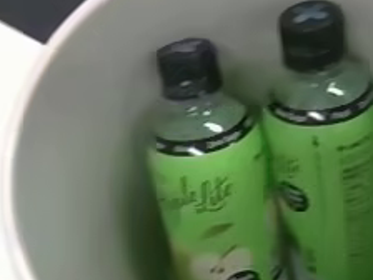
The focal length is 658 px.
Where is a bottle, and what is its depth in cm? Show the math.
Pixel: (217, 229)
Edges: (162, 224), (276, 205)
Apparent span = sqrt((276 - 162)^2 + (224 - 205)^2) = 116 px
Physical span ≈ 6.2 cm
Depth = focal length * physical span / apparent span = 658 * 6.2 / 116 = 35.2 cm
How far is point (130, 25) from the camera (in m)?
0.314
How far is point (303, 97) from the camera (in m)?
0.316
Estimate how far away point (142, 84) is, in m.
0.350
